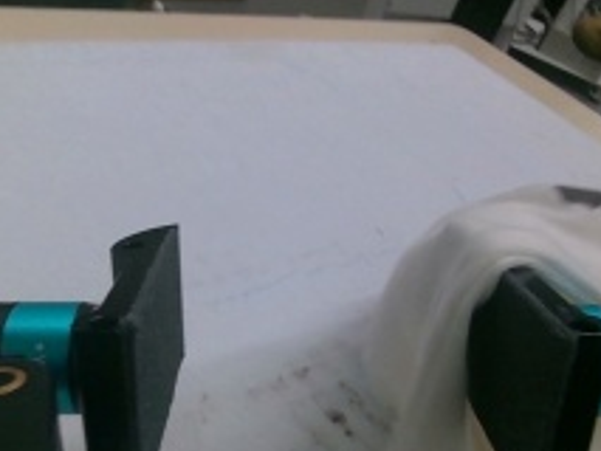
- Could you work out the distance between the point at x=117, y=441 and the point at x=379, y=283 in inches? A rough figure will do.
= 7
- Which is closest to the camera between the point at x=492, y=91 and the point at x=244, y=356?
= point at x=244, y=356
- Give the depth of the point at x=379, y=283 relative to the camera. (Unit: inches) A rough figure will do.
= 10
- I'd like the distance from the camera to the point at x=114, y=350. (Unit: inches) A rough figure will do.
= 3
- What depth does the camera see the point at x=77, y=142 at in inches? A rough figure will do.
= 11
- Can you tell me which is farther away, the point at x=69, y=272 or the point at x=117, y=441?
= point at x=69, y=272
